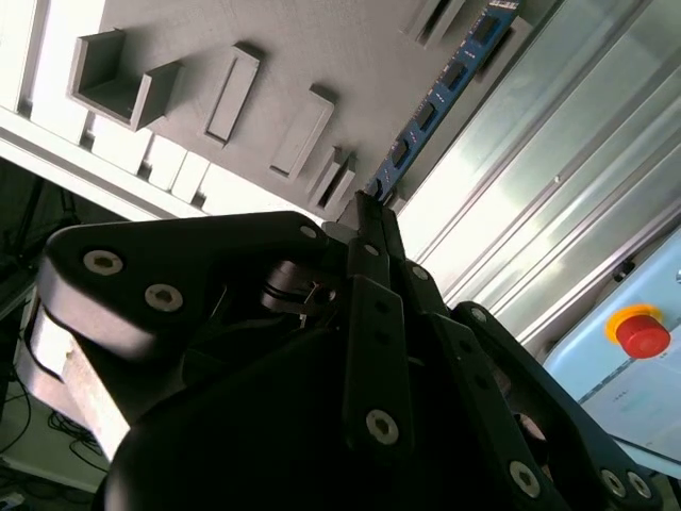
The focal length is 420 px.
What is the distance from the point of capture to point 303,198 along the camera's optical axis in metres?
0.28

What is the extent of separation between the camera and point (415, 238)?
302 millimetres

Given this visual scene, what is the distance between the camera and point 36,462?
174.4cm

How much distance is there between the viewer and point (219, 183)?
0.944 ft

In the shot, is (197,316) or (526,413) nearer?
(197,316)

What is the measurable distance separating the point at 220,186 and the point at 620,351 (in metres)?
0.31

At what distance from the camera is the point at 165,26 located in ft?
0.76

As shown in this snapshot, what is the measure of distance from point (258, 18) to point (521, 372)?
0.22 meters

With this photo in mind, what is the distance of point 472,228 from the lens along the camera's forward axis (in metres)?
0.30

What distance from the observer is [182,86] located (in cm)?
24.8

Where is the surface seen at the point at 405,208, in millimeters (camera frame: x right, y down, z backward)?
(46, -31, -290)

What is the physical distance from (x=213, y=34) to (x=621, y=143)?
0.25 meters

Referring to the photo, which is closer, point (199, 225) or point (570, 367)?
point (199, 225)

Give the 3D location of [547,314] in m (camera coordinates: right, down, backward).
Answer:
(0.166, 0.049, -0.333)

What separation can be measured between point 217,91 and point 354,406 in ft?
0.72

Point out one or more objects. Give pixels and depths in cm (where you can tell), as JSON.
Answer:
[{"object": "ram", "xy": [442, 95]}, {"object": "tray", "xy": [351, 64], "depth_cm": 23.7}]

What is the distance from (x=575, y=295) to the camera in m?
0.32

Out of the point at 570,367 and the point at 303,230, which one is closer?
the point at 303,230
